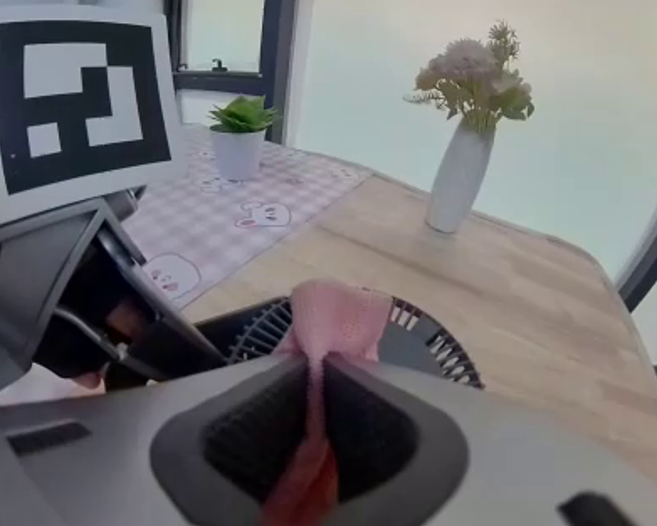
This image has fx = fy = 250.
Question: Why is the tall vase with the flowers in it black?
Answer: The tall vase holding the flowers is actually white, not black.

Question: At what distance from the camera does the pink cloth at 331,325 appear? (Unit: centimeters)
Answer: The camera is separated from the pink cloth at 331,325 by 11.3 centimetres.

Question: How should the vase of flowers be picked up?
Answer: Grip it gently around the middle of its body and keep it upright so it doesn't tip or spill.

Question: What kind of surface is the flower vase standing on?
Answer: A light wooden tabletop

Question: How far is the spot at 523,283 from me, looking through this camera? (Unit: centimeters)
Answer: The distance between the lens and the spot at 523,283 is 33.6 centimetres.

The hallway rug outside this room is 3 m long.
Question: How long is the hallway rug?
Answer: The hallway rug is 3 m long.

